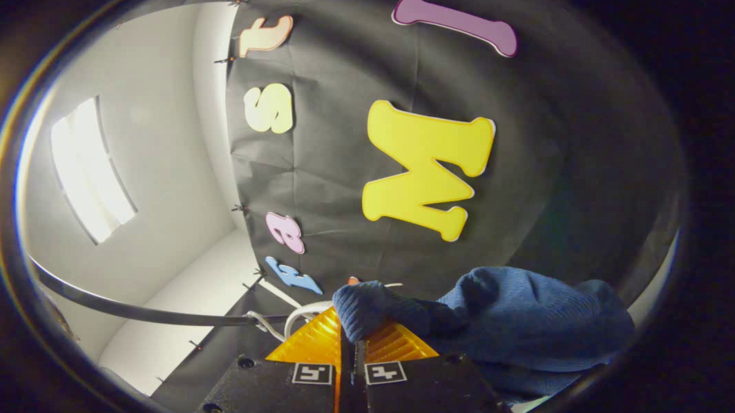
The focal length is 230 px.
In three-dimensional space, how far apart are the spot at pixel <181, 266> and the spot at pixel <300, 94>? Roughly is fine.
The direct distance between the spot at pixel <181, 266> and the spot at pixel <300, 94> works out to 172 centimetres.
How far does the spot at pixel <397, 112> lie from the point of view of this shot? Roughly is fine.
The spot at pixel <397, 112> appears at a camera distance of 45 centimetres.
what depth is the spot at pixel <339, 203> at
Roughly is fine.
The z-distance from the camera to the spot at pixel <339, 203> is 62 centimetres.
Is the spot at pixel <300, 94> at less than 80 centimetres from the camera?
yes
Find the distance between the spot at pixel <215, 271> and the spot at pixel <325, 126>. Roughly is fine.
The estimated distance from the spot at pixel <325, 126> to the spot at pixel <215, 271> is 148 centimetres.
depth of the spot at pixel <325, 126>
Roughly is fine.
The camera is separated from the spot at pixel <325, 126> by 55 centimetres.
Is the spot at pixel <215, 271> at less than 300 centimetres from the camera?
yes
